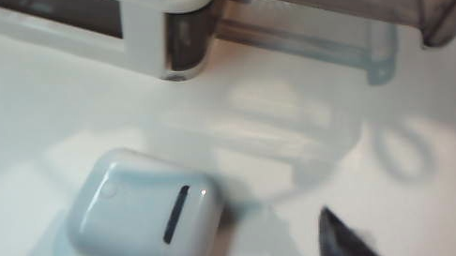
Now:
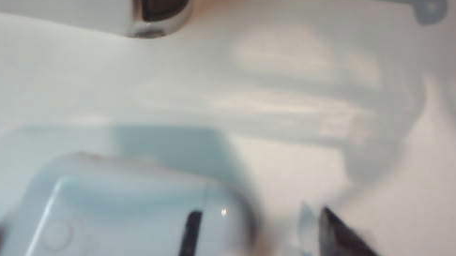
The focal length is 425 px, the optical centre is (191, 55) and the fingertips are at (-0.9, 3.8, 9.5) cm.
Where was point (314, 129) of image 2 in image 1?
[276, 150]
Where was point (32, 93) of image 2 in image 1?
[97, 110]
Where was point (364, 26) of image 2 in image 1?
[327, 83]
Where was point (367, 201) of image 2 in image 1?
[301, 199]
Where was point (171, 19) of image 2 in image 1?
[190, 69]
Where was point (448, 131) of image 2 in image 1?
[371, 161]
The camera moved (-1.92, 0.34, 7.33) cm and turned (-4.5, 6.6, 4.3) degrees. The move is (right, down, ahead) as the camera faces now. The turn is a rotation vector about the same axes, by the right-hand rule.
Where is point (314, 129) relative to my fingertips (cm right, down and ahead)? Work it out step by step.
Match in image 1: (276, 150)
Lens distortion: small
With the camera's turn undone = (276, 150) rotated by (4.5, -6.6, -4.3) degrees = (231, 110)
Disparity in x = 231 - 314 = -83 px
Pixels from centre = 231 - 191 = 40 px
Depth = (focal length * move right - pixels from centre * move ahead) / disparity = (425 * (-1.92) - 40 * 7.33) / (-83) = (-816 - 293.2) / (-83) = -1109.2 / (-83) = 13.4 cm
Right of the camera = (x - centre x) * depth / focal length = (314 - 191) * 13.4 / 425 = 3.9 cm
Down from the camera = (y - centre y) * depth / focal length = (129 - 55) * 13.4 / 425 = 2.3 cm
Offset = (right, down, depth) - fingertips = (3.9, 2.3, 13.4) - (-0.9, 3.8, 9.5) = (4.8, -1.5, 3.9) cm
Between the fingers? no
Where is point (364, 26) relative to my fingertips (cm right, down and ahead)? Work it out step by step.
Match in image 1: (327, 83)
Lens distortion: small
With the camera's turn undone = (327, 83) rotated by (4.5, -6.6, -4.3) degrees = (275, 41)
Disparity in x = 275 - 364 = -89 px
Pixels from centre = 275 - 191 = 84 px
Depth = (focal length * move right - pixels from centre * move ahead) / disparity = (425 * (-1.92) - 84 * 7.33) / (-89) = (-816 - 615.72) / (-89) = -1431.72 / (-89) = 16.1 cm
Right of the camera = (x - centre x) * depth / focal length = (364 - 191) * 16.1 / 425 = 6.6 cm
Down from the camera = (y - centre y) * depth / focal length = (26 - 55) * 16.1 / 425 = -1.1 cm
Offset = (right, down, depth) - fingertips = (6.6, -1.1, 16.1) - (-0.9, 3.8, 9.5) = (7.5, -4.9, 6.6) cm
Between the fingers? no
